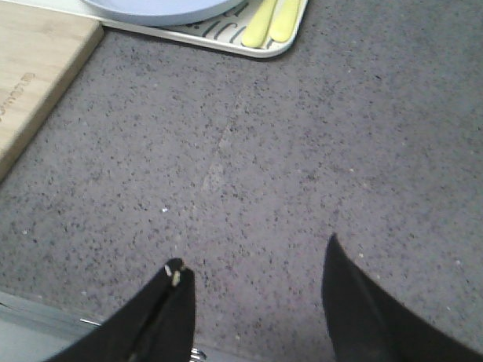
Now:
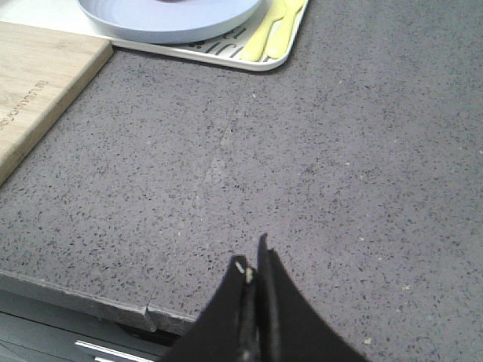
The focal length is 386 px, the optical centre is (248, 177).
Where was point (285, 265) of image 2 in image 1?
[282, 282]
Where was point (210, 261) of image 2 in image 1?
[206, 278]
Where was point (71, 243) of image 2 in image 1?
[67, 257]
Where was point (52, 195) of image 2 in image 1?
[45, 204]
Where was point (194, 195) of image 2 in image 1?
[191, 205]
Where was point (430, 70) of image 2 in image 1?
[447, 56]
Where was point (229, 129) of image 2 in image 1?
[228, 129]
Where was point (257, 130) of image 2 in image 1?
[258, 130]
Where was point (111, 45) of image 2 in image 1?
[101, 26]
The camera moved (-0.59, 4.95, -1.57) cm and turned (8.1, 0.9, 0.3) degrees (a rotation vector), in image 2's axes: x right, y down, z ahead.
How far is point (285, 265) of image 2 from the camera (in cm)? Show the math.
Same point in image 1: (282, 282)
Lens distortion: small
Corrected for the turn = (282, 282) rotated by (-8.1, -0.9, -0.3) degrees = (278, 343)
Parallax in y = 343 - 265 = 78 px
Pixels from centre = 343 - 177 = 166 px
Depth = (focal length * move down - pixels from centre * move ahead) / parallax = (386 * 4.95 - 166 * (-1.57)) / 78 = (1910.7 - (-260.62)) / 78 = 2171.32 / 78 = 27.8 cm
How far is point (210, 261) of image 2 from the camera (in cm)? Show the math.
Same point in image 1: (206, 278)
Lens distortion: small
Corrected for the turn = (206, 278) rotated by (-8.1, -0.9, -0.3) degrees = (198, 339)
Parallax in y = 339 - 261 = 78 px
Pixels from centre = 339 - 177 = 162 px
Depth = (focal length * move down - pixels from centre * move ahead) / parallax = (386 * 4.95 - 162 * (-1.57)) / 78 = (1910.7 - (-254.34)) / 78 = 2165.04 / 78 = 27.8 cm
